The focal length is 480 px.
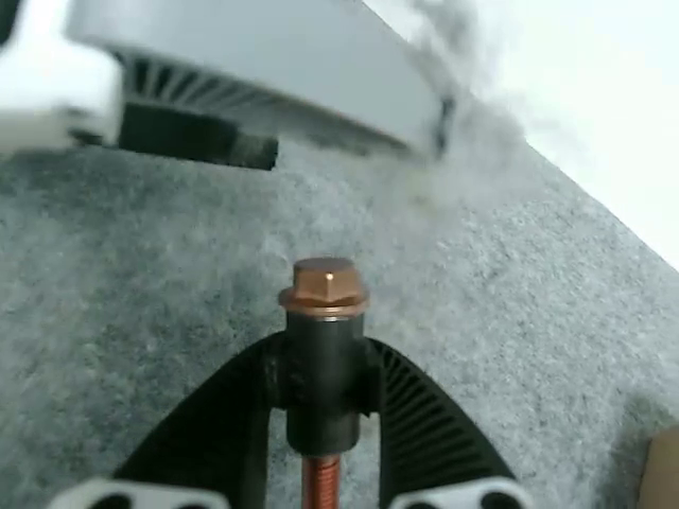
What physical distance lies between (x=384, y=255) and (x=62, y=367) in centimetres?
16.5

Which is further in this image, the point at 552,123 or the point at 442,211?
the point at 552,123

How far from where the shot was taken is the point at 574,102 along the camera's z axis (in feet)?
1.341

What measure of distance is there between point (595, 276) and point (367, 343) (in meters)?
0.287

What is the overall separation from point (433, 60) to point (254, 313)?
1.184 feet

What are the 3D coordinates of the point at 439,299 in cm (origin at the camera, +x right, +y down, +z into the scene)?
(5.0, 2.5, 27.0)

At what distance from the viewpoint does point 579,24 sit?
15.15 inches

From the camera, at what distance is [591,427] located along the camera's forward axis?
255 mm

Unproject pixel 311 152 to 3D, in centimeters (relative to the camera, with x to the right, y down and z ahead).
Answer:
(-2.6, -6.6, 30.8)

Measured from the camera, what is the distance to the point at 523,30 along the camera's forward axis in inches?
16.28

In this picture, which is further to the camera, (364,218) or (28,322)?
(364,218)

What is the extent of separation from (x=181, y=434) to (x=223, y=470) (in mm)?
12

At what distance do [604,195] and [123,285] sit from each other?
1.285ft

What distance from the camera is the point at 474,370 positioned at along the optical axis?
24.7 cm

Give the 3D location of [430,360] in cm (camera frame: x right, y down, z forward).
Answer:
(3.9, 5.3, 24.0)

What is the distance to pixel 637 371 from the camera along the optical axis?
30.0 centimetres

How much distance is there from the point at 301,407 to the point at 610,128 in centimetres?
39.1

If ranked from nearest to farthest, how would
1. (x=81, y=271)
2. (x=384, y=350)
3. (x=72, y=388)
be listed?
(x=384, y=350)
(x=72, y=388)
(x=81, y=271)

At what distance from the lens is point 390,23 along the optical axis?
1.604 feet

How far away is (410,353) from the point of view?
9.35 inches

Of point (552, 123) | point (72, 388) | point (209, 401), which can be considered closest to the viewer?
point (209, 401)

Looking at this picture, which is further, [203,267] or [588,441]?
[588,441]

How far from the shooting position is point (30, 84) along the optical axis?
62mm
